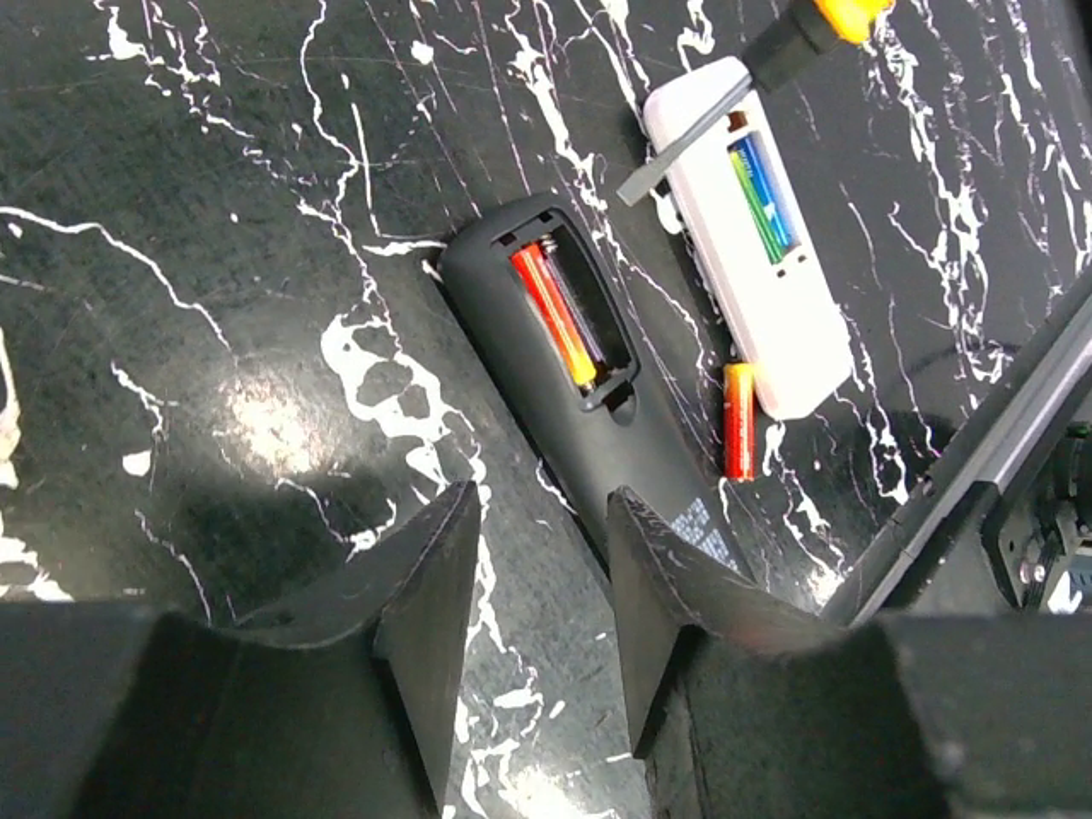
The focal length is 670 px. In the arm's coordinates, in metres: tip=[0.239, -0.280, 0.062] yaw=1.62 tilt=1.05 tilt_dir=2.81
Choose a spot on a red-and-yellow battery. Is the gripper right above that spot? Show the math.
Red-and-yellow battery: pixel (737, 374)
Where the gripper would land: (444, 491)
Offset right in the image ≈ 0.112 m
Offset up in the image ≈ 0.043 m
Image right, in the arm's axes = (cos(yaw), sin(yaw)) = (cos(1.62), sin(1.62)) = (-0.049, 0.999)
Image up, in the arm's axes = (-sin(yaw), cos(yaw)) = (-0.999, -0.049)
Move = offset right * image right + offset up * image up = 0.112 * (-0.049, 0.999) + 0.043 * (-0.999, -0.049) = (-0.048, 0.110) m
Goal = tip + move = (0.239, -0.280) + (-0.048, 0.110) = (0.191, -0.170) m
Length of the move = sqrt((-0.048)^2 + 0.110^2) = 0.120 m
Lined up (within 0.02 m)? 0.120 >= 0.02, so no
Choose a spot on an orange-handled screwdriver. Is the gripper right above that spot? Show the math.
Orange-handled screwdriver: pixel (809, 26)
Where the gripper would land: (444, 491)
Offset right in the image ≈ 0.035 m
Offset up in the image ≈ 0.098 m
Image right, in the arm's axes = (cos(yaw), sin(yaw)) = (cos(1.62), sin(1.62)) = (-0.049, 0.999)
Image up, in the arm's axes = (-sin(yaw), cos(yaw)) = (-0.999, -0.049)
Move = offset right * image right + offset up * image up = 0.035 * (-0.049, 0.999) + 0.098 * (-0.999, -0.049) = (-0.100, 0.030) m
Goal = tip + move = (0.239, -0.280) + (-0.100, 0.030) = (0.139, -0.250) m
Length of the move = sqrt((-0.100)^2 + 0.030^2) = 0.104 m
Lined up (within 0.02 m)? 0.104 >= 0.02, so no
